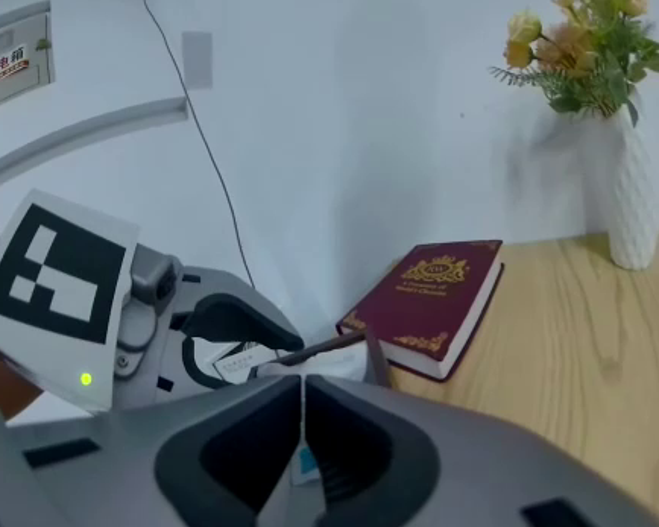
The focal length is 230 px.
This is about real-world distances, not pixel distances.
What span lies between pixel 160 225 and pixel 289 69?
54.1cm

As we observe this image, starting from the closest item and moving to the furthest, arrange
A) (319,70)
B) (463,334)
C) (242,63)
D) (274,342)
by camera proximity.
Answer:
(274,342) → (463,334) → (319,70) → (242,63)

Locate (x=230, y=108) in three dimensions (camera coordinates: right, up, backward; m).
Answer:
(-0.308, 0.502, -0.606)

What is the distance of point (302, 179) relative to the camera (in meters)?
0.573

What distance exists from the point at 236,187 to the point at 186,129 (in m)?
0.267

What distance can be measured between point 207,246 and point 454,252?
0.642 metres

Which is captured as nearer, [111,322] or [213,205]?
[111,322]

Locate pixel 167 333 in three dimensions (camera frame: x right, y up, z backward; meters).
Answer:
(-0.093, -0.041, -0.110)

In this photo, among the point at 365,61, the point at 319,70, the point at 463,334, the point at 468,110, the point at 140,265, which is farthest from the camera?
the point at 319,70

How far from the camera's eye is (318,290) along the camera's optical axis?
751mm

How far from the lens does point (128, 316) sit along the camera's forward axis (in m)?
0.090

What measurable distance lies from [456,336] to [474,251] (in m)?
0.161

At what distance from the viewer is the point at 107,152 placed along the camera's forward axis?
439mm

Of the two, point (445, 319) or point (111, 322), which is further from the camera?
point (445, 319)

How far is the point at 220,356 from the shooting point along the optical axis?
2.042ft

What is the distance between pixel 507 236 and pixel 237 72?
788mm

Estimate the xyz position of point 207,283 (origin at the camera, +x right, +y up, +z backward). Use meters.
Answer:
(-0.088, -0.015, -0.151)

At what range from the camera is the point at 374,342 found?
0.173 m

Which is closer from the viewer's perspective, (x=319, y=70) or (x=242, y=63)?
(x=319, y=70)

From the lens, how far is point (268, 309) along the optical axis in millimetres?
180

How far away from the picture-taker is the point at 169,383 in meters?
0.099

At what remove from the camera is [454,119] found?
0.316 metres

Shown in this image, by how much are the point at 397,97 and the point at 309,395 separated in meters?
0.455
